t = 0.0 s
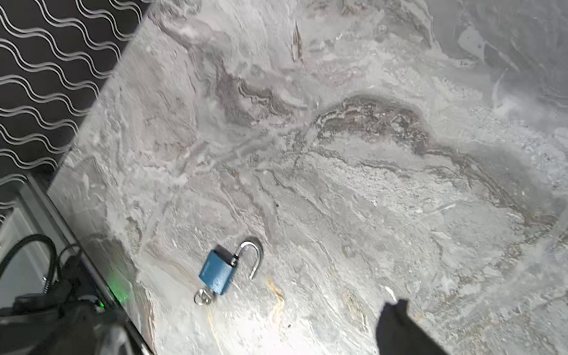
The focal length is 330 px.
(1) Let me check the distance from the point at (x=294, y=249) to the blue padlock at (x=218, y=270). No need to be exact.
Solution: The 3D distance between the point at (x=294, y=249) and the blue padlock at (x=218, y=270) comes to 9 cm.
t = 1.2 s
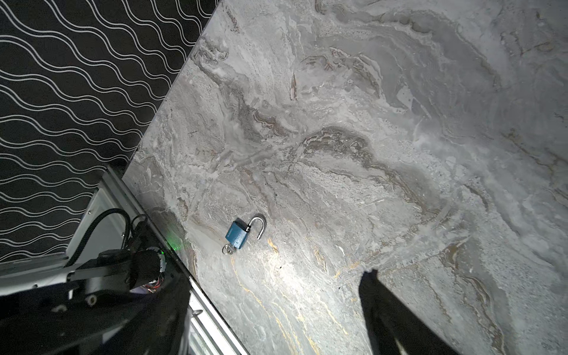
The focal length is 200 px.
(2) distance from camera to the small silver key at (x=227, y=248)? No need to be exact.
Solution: The camera depth at the small silver key at (x=227, y=248) is 39 cm.
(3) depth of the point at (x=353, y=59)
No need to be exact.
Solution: The distance between the lens and the point at (x=353, y=59) is 35 cm.
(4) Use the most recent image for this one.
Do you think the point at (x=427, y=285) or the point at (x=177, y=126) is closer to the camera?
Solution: Out of the point at (x=427, y=285) and the point at (x=177, y=126), closest to the camera is the point at (x=427, y=285).
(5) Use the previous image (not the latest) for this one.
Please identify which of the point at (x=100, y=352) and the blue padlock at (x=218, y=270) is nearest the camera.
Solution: Measured from the camera, the closer of the point at (x=100, y=352) and the blue padlock at (x=218, y=270) is the point at (x=100, y=352).
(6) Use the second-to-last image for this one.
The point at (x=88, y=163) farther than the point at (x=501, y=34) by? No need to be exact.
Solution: The distance from the camera to the point at (x=88, y=163) exceeds that to the point at (x=501, y=34) by 18 cm.
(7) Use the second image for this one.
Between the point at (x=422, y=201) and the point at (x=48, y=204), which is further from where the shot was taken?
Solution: Comparing the point at (x=48, y=204) with the point at (x=422, y=201), the object at greater depth is the point at (x=48, y=204).
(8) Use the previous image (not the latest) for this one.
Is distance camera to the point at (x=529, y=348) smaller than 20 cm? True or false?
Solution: false
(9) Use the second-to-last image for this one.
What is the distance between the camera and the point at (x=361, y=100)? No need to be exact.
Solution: The distance from the camera to the point at (x=361, y=100) is 38 cm.
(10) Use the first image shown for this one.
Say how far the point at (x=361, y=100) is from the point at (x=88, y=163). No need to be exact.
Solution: The estimated distance from the point at (x=88, y=163) to the point at (x=361, y=100) is 44 cm.
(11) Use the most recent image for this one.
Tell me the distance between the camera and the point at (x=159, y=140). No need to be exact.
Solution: Looking through the camera, the point at (x=159, y=140) is about 50 cm away.
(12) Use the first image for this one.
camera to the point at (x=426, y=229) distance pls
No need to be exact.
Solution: The depth of the point at (x=426, y=229) is 35 cm.
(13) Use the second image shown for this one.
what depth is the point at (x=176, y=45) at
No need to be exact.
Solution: The point at (x=176, y=45) sits 52 cm from the camera.
